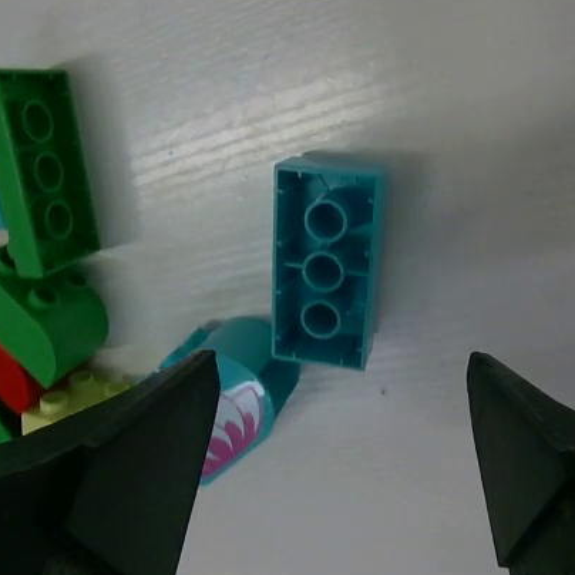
Question: The teal-blue lego @ (329, 198) — depth, in cm? Number only.
Answer: 16.2

Question: Looking down the gripper's axis, how far ahead of the tips is the green lego @ (26, 113), in cm? Number only.
Answer: 7.1

Question: Find: distance between gripper tips and the yellow-green lego @ (88, 387). (Unit: cm) Number only.
Answer: 12.3

Question: is the green lego @ (26, 113) left of the jaws
(Y/N)
Answer: Y

